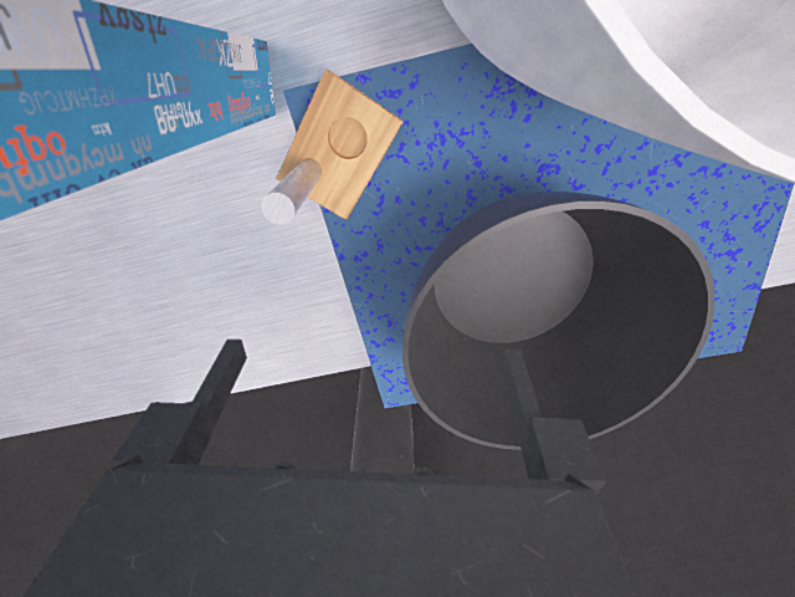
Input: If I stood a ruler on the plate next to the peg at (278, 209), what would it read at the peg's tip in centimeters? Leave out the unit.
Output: 7
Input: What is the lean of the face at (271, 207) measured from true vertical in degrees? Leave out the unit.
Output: 90
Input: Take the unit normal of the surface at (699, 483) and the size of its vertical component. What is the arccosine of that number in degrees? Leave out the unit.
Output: 90
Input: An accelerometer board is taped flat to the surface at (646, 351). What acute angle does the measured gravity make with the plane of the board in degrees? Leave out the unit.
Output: 12
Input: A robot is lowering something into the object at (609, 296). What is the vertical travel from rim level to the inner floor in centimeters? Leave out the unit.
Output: 8
